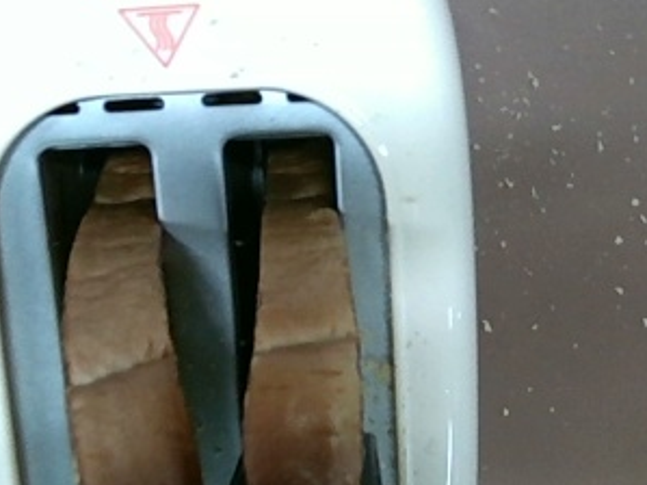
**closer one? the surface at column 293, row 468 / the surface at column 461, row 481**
the surface at column 293, row 468

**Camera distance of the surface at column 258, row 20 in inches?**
~7.0 inches

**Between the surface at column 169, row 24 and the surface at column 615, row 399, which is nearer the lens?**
the surface at column 169, row 24

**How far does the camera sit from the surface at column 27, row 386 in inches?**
~8.0 inches

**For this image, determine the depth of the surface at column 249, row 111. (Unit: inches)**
~7.4 inches

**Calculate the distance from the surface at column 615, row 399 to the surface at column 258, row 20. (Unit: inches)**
~10.6 inches

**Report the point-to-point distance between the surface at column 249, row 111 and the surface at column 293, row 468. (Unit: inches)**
~3.3 inches

